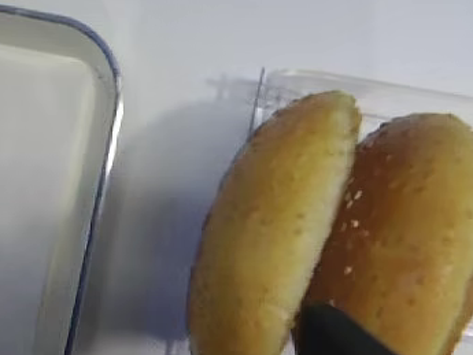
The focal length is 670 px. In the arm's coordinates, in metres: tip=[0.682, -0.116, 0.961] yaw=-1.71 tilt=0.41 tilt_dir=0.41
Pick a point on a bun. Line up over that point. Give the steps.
Bun: at (270, 218)
Spot straight below the gripper: (191, 288)
Error right in the picture ≈ 0.020 m
Error up in the picture ≈ 0.020 m
Picture right, in the arm's axes = (cos(yaw), sin(yaw)) = (cos(-1.71), sin(-1.71)) = (-0.139, -0.990)
Picture up, in the arm's axes = (-sin(yaw), cos(yaw)) = (0.990, -0.139)
Move = error right × picture right + error up × picture up = 0.020 × (-0.139, -0.990) + 0.020 × (0.990, -0.139) = (0.017, -0.023) m
New position = tip + move = (0.682, -0.116) + (0.017, -0.023) = (0.699, -0.139) m
Distance to move = √(0.017² + (-0.023)²) = 0.029 m
Lined up already (within 0.02 m)? 0.029 ≥ 0.02, so no
